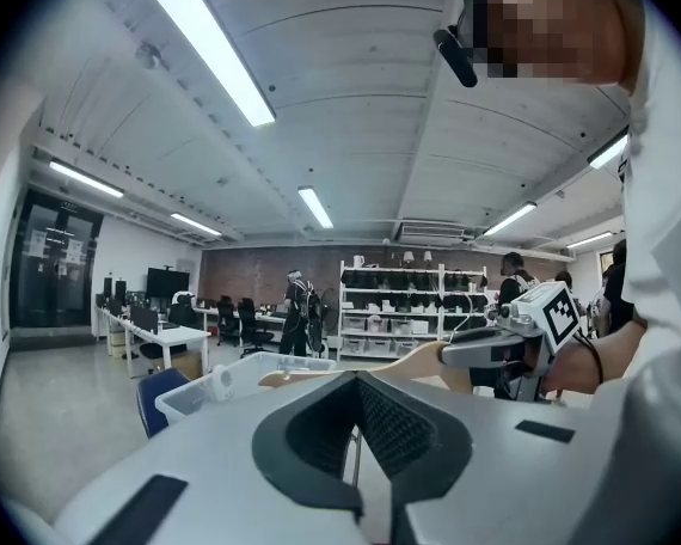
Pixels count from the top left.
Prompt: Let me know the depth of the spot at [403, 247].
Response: 4.00 m.

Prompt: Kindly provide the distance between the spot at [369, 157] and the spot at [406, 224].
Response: 1.77 m.

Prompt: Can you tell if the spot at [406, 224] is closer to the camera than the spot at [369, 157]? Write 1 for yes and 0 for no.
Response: 0

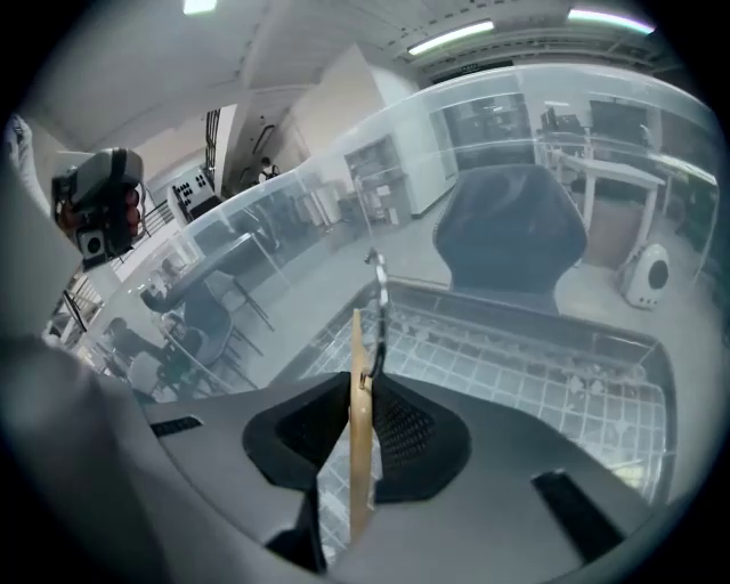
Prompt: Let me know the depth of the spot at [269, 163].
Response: 3.50 m.

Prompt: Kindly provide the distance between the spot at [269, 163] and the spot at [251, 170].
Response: 0.90 m.

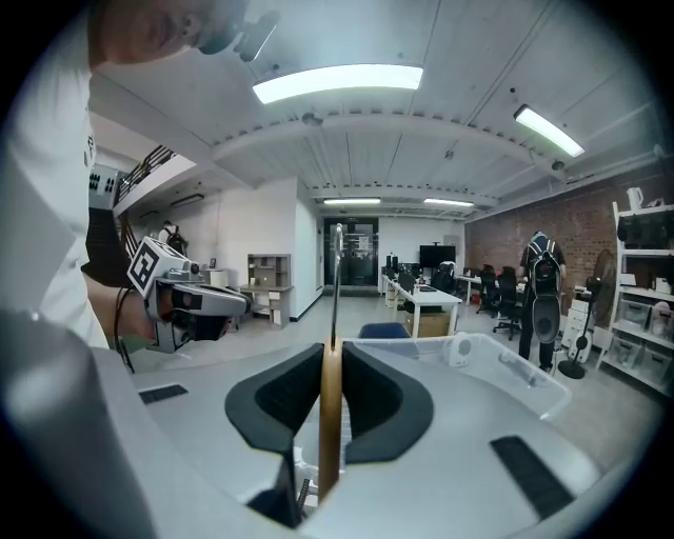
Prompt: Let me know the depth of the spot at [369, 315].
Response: 3.34 m.

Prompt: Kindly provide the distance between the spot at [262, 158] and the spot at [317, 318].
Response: 3.10 m.

